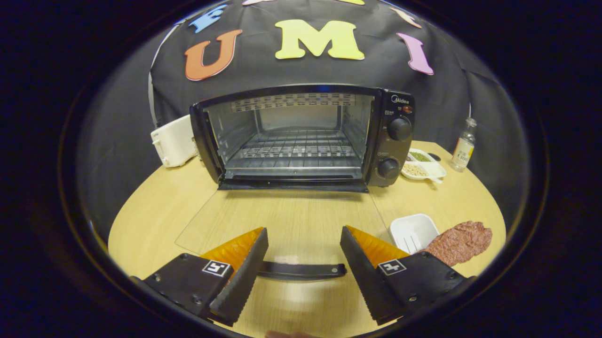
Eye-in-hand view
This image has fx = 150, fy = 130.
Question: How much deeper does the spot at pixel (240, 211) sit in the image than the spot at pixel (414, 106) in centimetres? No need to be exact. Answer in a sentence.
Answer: How much farther the spot at pixel (240, 211) is than the spot at pixel (414, 106) from the camera: 9 cm.

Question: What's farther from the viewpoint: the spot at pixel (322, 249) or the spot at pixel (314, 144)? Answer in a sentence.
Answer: Out of the spot at pixel (322, 249) and the spot at pixel (314, 144), the one further from the camera is the spot at pixel (314, 144).

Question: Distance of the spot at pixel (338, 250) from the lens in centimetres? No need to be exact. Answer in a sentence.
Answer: The camera sees the spot at pixel (338, 250) at a depth of 17 cm.

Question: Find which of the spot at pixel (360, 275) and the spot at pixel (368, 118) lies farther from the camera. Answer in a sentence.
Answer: For the spot at pixel (360, 275) versus the spot at pixel (368, 118), the deeper object is the spot at pixel (368, 118).

